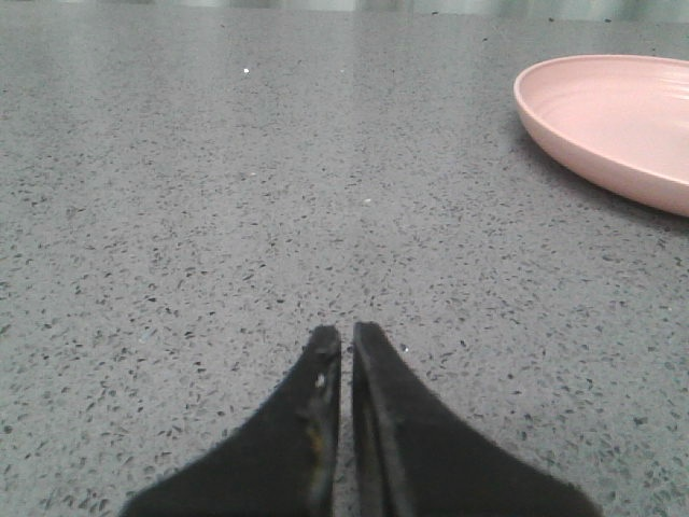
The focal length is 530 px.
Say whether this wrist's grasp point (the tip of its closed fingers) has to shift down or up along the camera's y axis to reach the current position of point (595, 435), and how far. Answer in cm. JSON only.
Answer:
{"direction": "down", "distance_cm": 2.4}

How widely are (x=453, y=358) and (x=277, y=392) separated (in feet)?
0.347

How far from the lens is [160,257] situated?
21.5 cm

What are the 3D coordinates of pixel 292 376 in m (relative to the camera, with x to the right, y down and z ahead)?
(-0.009, 0.023, 0.088)

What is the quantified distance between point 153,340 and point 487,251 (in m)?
0.137

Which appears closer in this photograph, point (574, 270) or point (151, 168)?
point (574, 270)

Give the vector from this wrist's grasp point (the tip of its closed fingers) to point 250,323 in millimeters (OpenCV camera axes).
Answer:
(-33, -3, 70)

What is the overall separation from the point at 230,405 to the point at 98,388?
41mm

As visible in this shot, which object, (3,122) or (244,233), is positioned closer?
(244,233)

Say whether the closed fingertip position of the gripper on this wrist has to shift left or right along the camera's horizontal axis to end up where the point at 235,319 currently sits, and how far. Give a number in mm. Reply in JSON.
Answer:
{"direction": "left", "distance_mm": 38}

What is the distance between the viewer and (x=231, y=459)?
0.206 ft

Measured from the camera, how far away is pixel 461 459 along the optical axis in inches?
2.45

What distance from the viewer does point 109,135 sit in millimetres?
307

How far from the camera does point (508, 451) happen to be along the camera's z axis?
150mm

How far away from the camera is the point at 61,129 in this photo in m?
0.312

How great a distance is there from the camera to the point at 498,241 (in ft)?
0.761

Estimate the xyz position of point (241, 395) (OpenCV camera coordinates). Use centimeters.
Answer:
(-3.1, 4.8, 16.1)

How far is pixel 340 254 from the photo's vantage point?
22.1 cm

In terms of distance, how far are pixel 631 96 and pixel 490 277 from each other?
22.9cm

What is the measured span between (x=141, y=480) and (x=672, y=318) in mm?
184

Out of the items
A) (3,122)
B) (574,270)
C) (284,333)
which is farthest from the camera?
(3,122)

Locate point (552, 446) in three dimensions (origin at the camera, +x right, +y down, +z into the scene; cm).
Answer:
(5.8, 5.9, 15.1)

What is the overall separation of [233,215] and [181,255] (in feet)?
0.114

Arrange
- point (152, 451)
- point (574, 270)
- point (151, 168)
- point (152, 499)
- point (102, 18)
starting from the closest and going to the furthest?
point (152, 499), point (152, 451), point (574, 270), point (151, 168), point (102, 18)

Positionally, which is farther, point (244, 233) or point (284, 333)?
point (244, 233)

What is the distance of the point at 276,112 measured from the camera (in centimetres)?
34.5

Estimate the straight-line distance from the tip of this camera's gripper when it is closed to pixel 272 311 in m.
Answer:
0.080
